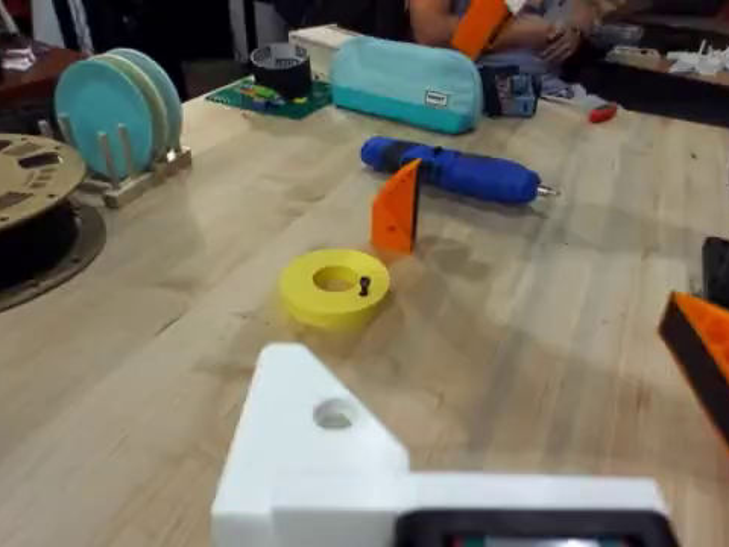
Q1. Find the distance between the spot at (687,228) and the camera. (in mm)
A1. About 563 millimetres from the camera.

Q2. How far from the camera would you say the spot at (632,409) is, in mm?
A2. About 364 millimetres.

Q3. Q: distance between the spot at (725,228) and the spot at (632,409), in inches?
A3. Close to 12.5 inches.

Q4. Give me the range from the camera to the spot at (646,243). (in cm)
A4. 53.8 centimetres from the camera.

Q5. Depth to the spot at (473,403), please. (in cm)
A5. Maybe 36.9 centimetres.

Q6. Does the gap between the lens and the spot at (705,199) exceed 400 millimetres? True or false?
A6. true

